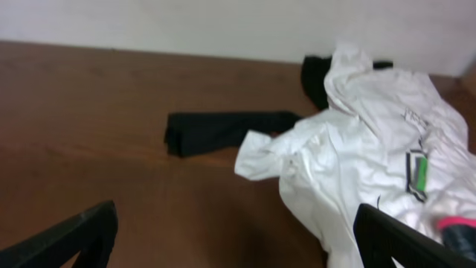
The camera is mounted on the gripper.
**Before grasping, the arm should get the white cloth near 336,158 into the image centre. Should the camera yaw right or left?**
right

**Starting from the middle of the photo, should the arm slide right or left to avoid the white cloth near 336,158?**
left

